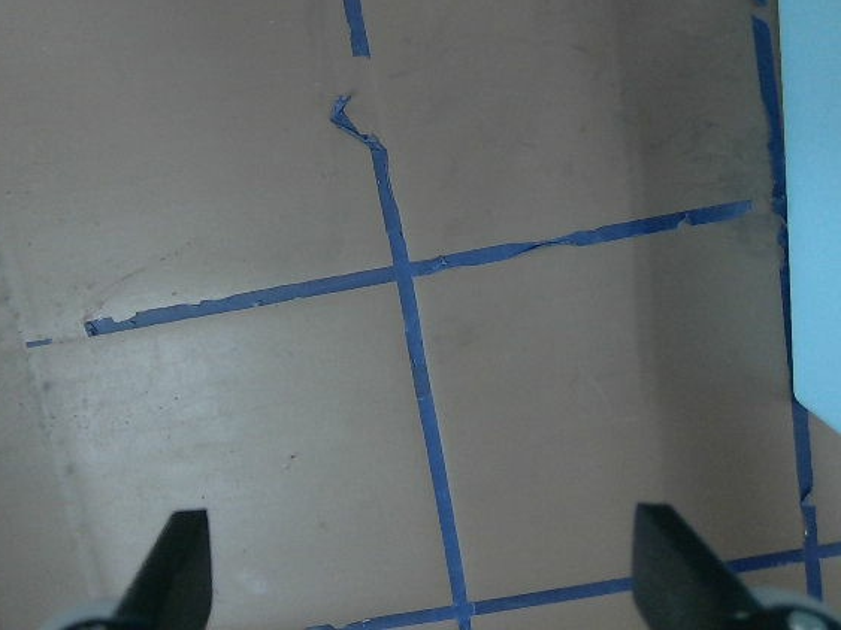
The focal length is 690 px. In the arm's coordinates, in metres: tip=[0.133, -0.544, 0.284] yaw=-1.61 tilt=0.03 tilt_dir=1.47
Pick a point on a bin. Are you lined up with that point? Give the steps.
Bin: pixel (811, 167)
Spot straight below the gripper: (401, 321)
Gap right in the picture ≈ 0.239 m
Gap up in the picture ≈ 0.093 m
Picture right, in the arm's axes = (cos(yaw), sin(yaw)) = (cos(-1.61), sin(-1.61)) = (-0.039, -0.999)
Picture up, in the arm's axes = (-sin(yaw), cos(yaw)) = (0.999, -0.039)
Move = gap right × picture right + gap up × picture up = 0.239 × (-0.039, -0.999) + 0.093 × (0.999, -0.039) = (0.084, -0.242) m
Goal = tip + move = (0.133, -0.544) + (0.084, -0.242) = (0.217, -0.786) m
Length of the move = √(0.084² + (-0.242)²) = 0.256 m
Lined up (within 0.02 m)? 0.256 ≥ 0.02, so no
